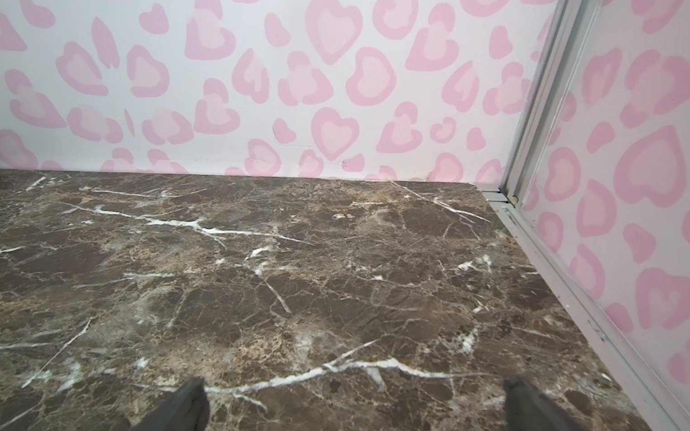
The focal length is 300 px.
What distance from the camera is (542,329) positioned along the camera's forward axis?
25.4 centimetres

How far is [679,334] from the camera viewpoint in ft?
0.89

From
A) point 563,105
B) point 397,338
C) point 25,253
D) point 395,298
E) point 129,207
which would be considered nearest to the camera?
point 397,338

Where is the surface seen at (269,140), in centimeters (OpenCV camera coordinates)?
(-11.8, -10.9, 48.5)

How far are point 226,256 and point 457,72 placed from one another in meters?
0.39

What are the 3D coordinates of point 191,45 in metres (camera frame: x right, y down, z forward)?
(-0.207, -0.214, 0.424)

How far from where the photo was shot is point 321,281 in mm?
294

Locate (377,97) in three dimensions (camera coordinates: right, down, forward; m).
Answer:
(0.049, -0.163, 0.456)

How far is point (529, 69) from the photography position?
0.44 m

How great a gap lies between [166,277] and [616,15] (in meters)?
0.55

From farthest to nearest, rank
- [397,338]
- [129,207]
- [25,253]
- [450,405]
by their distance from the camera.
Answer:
[129,207], [25,253], [397,338], [450,405]

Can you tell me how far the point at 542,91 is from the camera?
427 mm

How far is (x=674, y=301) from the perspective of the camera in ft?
0.91

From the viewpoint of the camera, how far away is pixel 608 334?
0.953 ft

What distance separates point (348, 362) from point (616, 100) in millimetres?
401

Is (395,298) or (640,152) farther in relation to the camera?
(640,152)

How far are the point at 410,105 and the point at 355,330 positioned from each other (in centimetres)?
33.6

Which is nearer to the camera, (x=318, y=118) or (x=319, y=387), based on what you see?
(x=319, y=387)

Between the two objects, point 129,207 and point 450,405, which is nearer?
point 450,405

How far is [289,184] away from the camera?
45.1 cm

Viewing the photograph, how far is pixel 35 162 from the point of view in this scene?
0.50 meters

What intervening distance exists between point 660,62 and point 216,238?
0.49 metres

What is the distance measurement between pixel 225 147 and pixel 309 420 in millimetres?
406
